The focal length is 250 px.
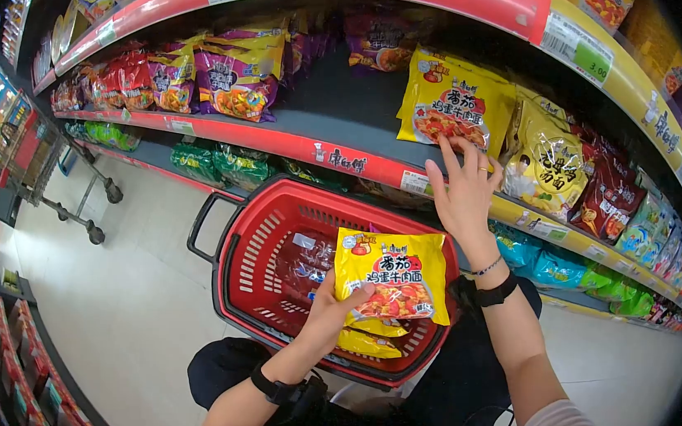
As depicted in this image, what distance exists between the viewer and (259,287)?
58.9 centimetres

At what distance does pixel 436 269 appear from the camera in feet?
1.202

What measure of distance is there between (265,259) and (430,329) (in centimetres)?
42.7

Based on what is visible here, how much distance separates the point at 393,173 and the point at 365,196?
0.206 meters

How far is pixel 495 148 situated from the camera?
1.120 feet

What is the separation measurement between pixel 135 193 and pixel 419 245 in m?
0.997

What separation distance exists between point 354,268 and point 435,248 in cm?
14.2

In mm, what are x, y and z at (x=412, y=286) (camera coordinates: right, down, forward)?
(102, 104, 340)

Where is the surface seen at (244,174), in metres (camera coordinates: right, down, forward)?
(-0.237, -0.095, 0.590)

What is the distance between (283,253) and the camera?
2.115ft

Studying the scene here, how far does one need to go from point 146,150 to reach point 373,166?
3.196 feet

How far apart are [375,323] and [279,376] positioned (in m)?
0.244

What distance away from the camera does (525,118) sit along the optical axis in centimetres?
27.3

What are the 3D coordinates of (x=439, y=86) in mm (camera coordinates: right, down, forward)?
(146, -186, 322)

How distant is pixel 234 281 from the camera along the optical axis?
49.0 cm

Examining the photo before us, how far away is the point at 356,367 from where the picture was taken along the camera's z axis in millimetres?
389

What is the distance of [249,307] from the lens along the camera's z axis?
19.18 inches

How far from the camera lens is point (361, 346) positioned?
445mm
